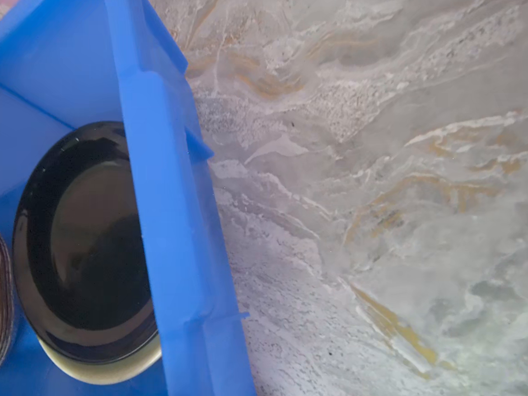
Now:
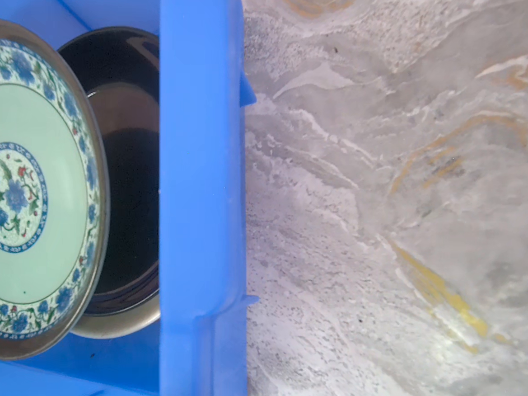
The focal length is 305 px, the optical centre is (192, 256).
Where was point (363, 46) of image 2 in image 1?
[314, 121]
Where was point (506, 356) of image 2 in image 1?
[453, 381]
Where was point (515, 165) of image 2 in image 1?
[442, 216]
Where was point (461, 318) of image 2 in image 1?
[413, 348]
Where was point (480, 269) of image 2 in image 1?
[424, 305]
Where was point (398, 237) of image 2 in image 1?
[355, 279]
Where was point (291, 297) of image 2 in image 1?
[270, 334]
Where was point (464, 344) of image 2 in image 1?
[418, 371]
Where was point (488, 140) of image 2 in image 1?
[419, 196]
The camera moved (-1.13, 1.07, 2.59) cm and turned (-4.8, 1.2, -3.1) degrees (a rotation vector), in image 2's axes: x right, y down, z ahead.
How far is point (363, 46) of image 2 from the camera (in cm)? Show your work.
Match in image 1: (314, 121)
Lens distortion: small, but non-square pixels can throw off triangulation
Depth by eye ≈ 15.0 cm
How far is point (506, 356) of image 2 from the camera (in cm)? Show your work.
Match in image 1: (453, 381)
Lens distortion: small, but non-square pixels can throw off triangulation
Depth by eye ≈ 12.4 cm
